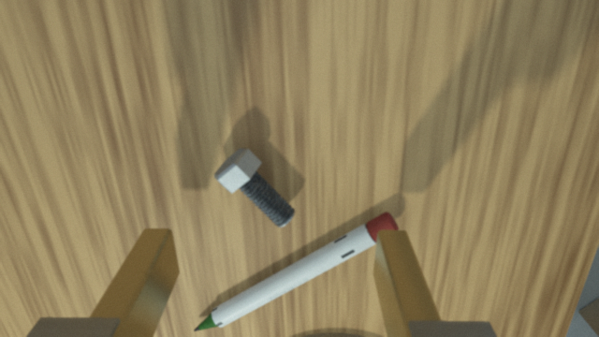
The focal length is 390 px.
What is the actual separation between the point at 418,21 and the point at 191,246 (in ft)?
0.42

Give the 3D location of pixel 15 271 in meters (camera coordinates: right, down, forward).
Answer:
(-0.130, 0.047, 0.177)

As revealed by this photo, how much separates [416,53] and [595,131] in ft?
0.24

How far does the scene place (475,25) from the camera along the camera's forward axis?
0.13m

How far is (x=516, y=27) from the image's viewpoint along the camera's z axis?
0.422ft

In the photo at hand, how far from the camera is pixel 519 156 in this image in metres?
0.15

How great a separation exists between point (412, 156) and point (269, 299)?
0.282 ft

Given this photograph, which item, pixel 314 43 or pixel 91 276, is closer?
pixel 314 43

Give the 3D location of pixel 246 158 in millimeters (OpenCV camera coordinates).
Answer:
(-19, -4, 139)

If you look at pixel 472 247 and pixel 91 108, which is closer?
pixel 91 108

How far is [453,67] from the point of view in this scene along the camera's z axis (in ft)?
0.44

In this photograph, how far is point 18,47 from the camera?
5.29 inches

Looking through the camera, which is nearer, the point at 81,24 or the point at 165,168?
the point at 81,24

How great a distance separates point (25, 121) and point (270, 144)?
0.09m

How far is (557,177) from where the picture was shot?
0.15m

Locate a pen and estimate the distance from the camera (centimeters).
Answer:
(299,271), 16.3 centimeters

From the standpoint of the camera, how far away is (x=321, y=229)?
164 millimetres

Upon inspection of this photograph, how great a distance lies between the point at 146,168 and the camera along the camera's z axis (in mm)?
154

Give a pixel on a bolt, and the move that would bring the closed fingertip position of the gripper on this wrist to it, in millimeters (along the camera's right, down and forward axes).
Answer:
(254,185), offset (-8, -24, 1)
